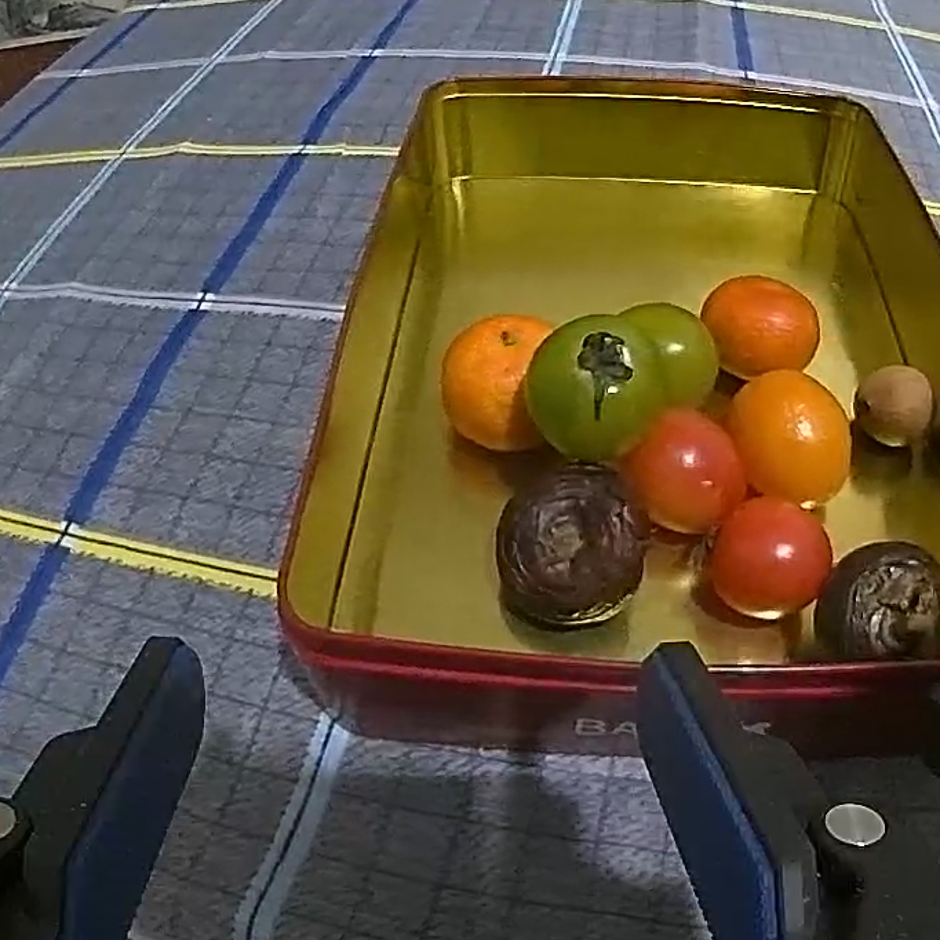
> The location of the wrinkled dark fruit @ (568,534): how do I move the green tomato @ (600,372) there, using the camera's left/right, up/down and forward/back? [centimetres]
left by 0.7 cm / down by 3.9 cm / forward by 0.6 cm
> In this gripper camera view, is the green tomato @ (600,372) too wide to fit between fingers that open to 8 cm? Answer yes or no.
no
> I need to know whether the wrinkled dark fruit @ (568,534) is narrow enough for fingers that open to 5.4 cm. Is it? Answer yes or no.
yes
